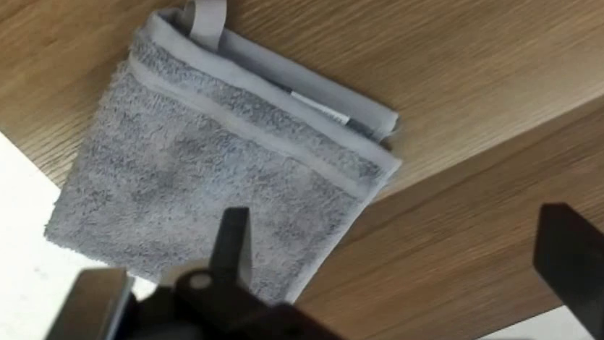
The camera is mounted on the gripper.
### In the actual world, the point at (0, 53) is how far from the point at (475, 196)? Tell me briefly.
Around 11.7 inches, point to point.

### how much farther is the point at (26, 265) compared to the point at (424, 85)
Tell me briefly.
Approximately 32.4 inches.

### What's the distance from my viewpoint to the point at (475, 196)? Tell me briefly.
Somewhere near 13.7 inches.

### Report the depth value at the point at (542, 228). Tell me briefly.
6.2 inches.

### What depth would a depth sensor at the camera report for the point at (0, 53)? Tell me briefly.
Roughly 11.5 inches.

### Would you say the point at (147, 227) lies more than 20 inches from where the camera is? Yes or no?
no

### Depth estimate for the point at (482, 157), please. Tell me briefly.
Maybe 13.1 inches.

